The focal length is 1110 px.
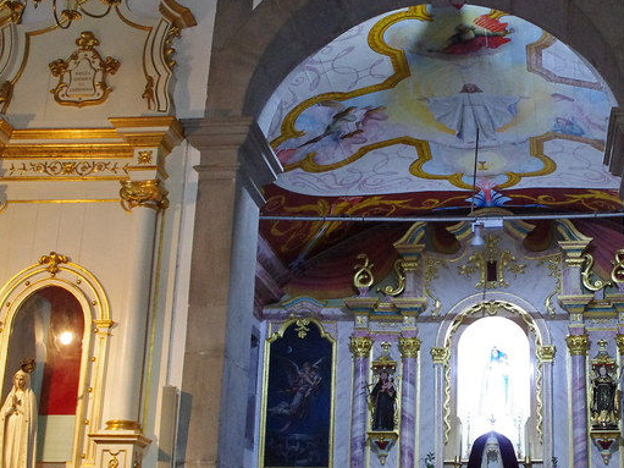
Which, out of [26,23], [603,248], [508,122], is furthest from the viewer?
[603,248]

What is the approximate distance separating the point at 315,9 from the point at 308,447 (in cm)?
770

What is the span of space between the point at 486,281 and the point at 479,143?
108 inches

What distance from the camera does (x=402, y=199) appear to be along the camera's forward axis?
48.2 ft

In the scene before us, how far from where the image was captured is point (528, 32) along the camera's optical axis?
1070 cm

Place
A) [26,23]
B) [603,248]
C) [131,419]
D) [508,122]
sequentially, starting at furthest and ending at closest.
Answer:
1. [603,248]
2. [508,122]
3. [26,23]
4. [131,419]

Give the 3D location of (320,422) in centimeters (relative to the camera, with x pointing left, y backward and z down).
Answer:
(-12, -1502, 253)

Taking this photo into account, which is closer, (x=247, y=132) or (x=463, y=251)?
(x=247, y=132)

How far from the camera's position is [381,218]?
14.6 m

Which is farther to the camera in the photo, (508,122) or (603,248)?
(603,248)

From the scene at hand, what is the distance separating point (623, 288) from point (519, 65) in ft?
15.5

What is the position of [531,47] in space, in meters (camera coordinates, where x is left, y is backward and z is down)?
(-2.19, -10.97, -1.87)

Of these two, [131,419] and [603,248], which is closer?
[131,419]

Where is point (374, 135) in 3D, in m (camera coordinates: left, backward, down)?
(-0.73, -12.98, -1.15)

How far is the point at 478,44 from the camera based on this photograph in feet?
36.3

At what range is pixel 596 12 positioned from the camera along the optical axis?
8089 mm

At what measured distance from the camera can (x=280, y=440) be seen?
15.0 m

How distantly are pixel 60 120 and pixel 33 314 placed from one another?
146 centimetres

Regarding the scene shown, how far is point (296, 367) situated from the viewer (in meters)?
15.4

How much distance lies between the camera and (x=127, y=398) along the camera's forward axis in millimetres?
7543

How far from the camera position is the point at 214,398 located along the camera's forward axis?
24.9 ft

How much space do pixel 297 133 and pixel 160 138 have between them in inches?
187

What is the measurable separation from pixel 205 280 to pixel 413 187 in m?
6.86
